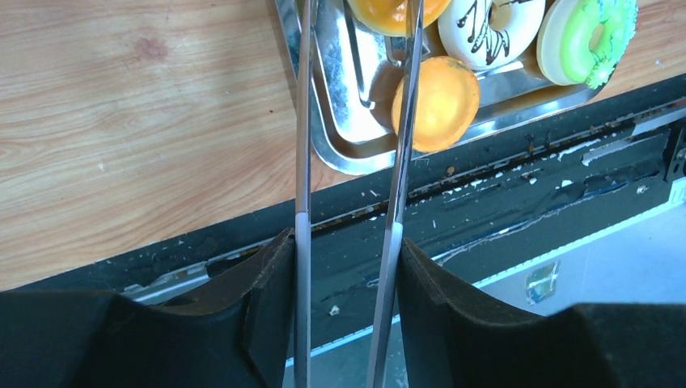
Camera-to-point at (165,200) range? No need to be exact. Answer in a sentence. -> The camera is 0.23 meters from the point at (165,200).
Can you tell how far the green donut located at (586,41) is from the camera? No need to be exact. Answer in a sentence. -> The depth is 0.23 meters.
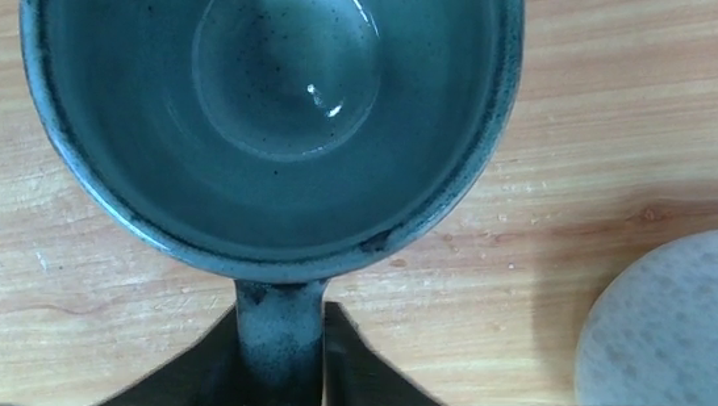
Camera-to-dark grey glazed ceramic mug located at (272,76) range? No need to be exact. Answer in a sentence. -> The camera is 0.13 meters from the dark grey glazed ceramic mug located at (272,76).
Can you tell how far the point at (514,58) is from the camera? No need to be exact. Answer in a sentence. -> The depth is 0.10 meters.
